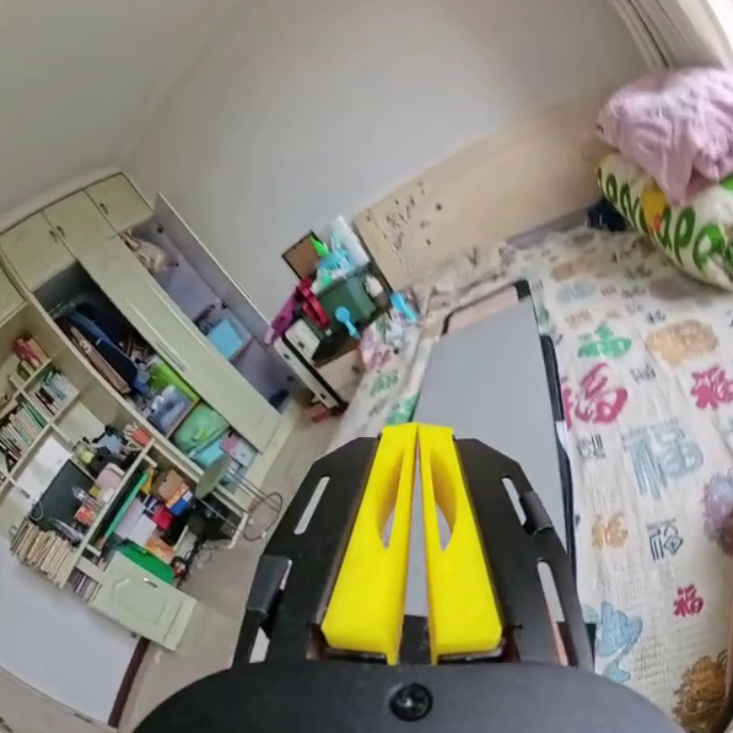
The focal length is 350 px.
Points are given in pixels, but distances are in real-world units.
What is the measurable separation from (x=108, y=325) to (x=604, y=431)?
3442 mm

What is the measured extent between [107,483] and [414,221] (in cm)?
294.1

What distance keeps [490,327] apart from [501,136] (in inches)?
55.89

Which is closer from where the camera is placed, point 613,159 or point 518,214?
point 613,159

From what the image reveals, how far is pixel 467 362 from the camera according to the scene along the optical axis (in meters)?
1.365

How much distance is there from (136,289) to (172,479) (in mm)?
1678

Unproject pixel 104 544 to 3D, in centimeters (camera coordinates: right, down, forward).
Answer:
(-211.3, 124.1, 206.4)

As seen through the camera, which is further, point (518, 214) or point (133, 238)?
point (133, 238)

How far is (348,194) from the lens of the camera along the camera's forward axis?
250.4cm

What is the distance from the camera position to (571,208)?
1968mm

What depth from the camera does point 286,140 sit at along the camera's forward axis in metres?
2.372

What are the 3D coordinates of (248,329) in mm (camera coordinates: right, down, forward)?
(-1251, -418, 3655)

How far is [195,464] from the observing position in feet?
8.956

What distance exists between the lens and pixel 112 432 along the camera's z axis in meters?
2.592

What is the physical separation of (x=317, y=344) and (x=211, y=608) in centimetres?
222.3

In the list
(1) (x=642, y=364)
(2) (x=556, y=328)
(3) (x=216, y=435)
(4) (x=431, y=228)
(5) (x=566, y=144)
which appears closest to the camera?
(1) (x=642, y=364)

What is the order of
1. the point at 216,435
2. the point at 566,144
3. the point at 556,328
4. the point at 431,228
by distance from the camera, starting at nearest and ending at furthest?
the point at 556,328 → the point at 566,144 → the point at 431,228 → the point at 216,435

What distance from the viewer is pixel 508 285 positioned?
1.726 metres

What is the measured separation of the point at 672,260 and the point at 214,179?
10.513 ft

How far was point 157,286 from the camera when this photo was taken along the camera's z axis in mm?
2938

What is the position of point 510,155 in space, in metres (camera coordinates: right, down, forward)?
(0.864, -1.407, 1.956)

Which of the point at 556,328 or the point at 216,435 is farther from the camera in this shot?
the point at 216,435

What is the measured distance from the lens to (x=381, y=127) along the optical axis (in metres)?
2.144
